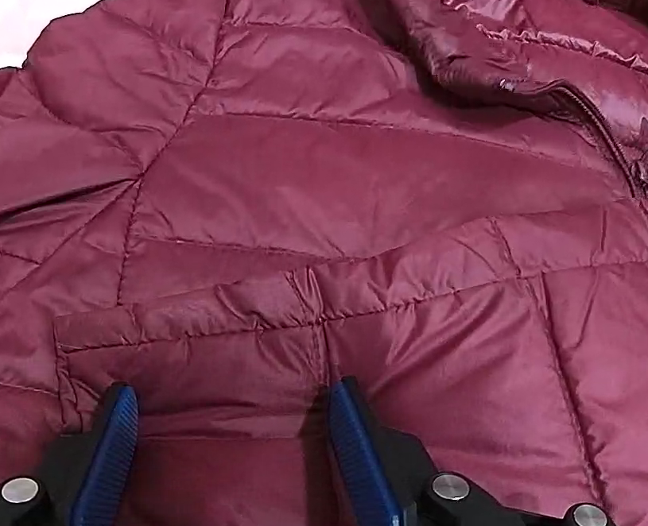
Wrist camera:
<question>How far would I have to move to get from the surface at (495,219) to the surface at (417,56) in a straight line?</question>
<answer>approx 83 mm</answer>
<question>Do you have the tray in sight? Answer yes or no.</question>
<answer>No</answer>
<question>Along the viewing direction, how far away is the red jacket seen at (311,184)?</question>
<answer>Its depth is about 156 mm.</answer>
